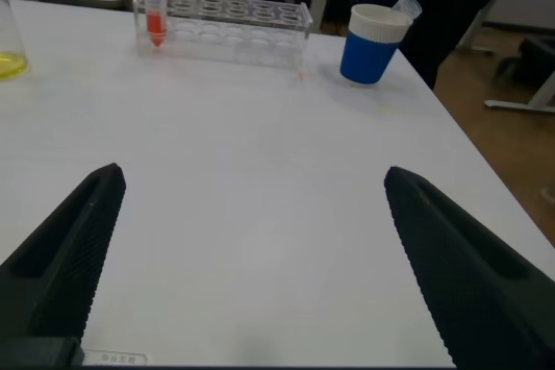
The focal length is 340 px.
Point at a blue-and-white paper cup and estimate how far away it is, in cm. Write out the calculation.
Pixel: (379, 26)
Edge pixels: (346, 39), (394, 49)
Apparent span = √((394 − 346)² + (49 − 39)²) = 49 px
Physical span ≈ 6.2 cm
Distance from the camera = focal length × physical span / apparent span = 340 × 6.2 / 49 = 43.0 cm
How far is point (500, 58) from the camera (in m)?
2.633
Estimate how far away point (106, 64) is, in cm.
46.6
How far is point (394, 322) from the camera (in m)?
0.234
